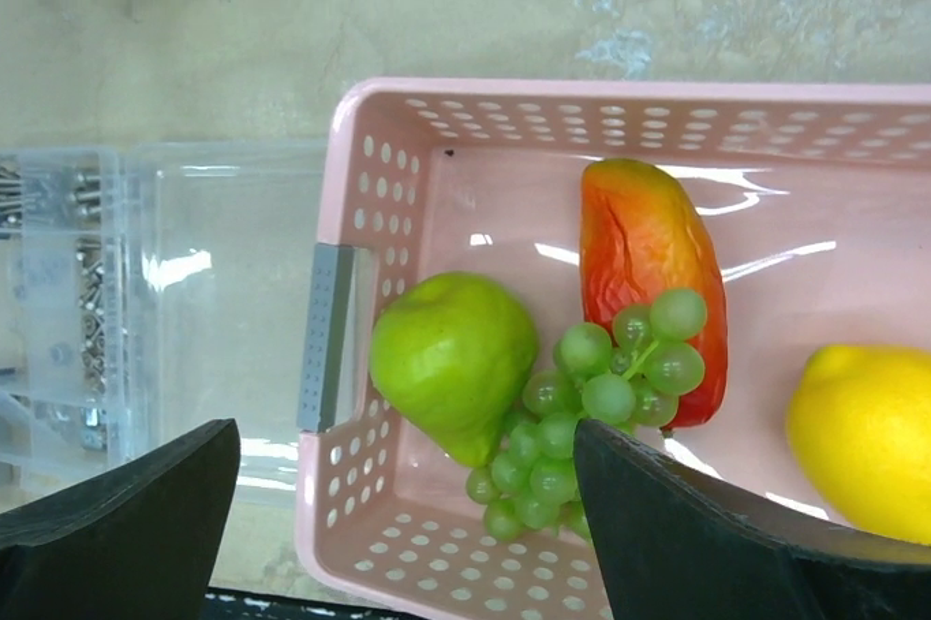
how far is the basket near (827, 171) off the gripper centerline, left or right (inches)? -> 6.8 in right
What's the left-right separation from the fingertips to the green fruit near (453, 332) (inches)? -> 0.8 in right
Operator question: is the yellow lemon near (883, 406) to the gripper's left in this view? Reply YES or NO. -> NO
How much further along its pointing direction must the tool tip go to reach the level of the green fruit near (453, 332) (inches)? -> 3.2 in
